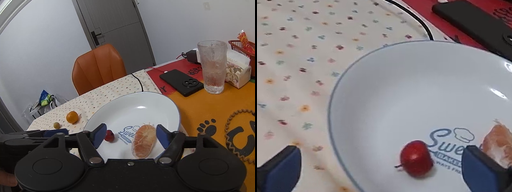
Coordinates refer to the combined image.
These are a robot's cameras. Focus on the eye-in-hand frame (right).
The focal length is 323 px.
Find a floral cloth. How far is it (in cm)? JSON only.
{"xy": [257, 27], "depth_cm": 37.1}
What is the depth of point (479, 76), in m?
0.311
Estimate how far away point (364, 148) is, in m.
0.234
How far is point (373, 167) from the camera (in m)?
0.225
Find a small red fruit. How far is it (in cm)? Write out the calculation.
Pixel: (416, 159)
Edges: (407, 173), (427, 146)
Span in pixels = √((427 - 407)² + (173 - 146)²) = 34 px
Real span ≈ 2.4 cm
Depth = focal length × real span / span in pixels = 323 × 2.4 / 34 = 22.8 cm
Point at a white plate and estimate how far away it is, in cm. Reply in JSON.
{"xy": [370, 84], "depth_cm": 27.5}
